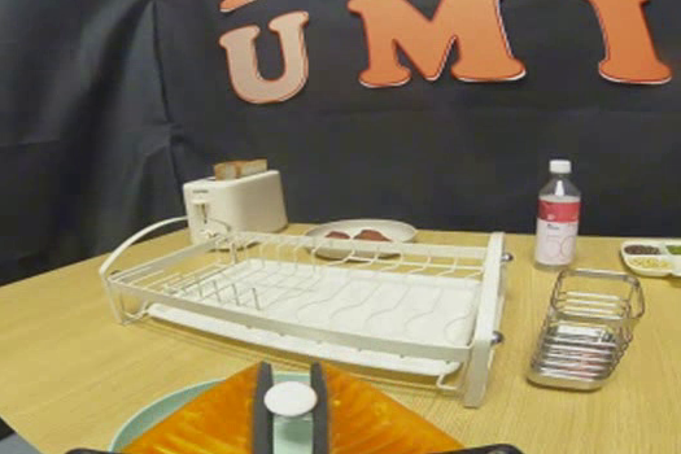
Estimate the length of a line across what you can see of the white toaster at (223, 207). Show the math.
Real size ≈ 18.7 cm
Edge pixels: (187, 212), (283, 200)
Size in pixels = √((283 - 187)² + (212 - 200)²) = 97 px
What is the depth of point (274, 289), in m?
0.54
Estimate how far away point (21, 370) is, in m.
0.37
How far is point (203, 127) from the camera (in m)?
1.25
